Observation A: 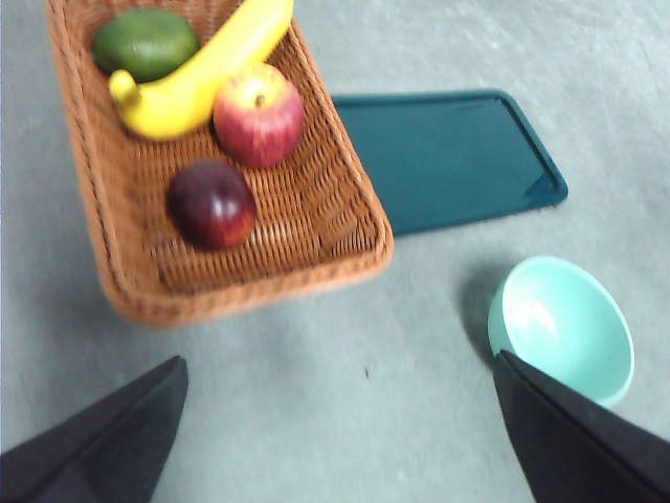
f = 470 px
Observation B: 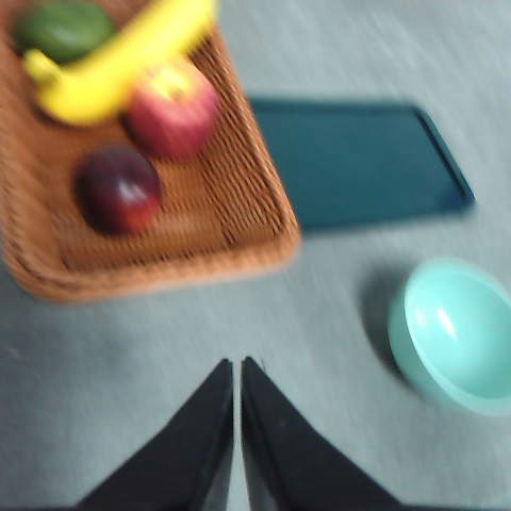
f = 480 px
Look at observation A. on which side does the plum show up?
left
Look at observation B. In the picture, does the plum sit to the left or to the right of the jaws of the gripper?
left
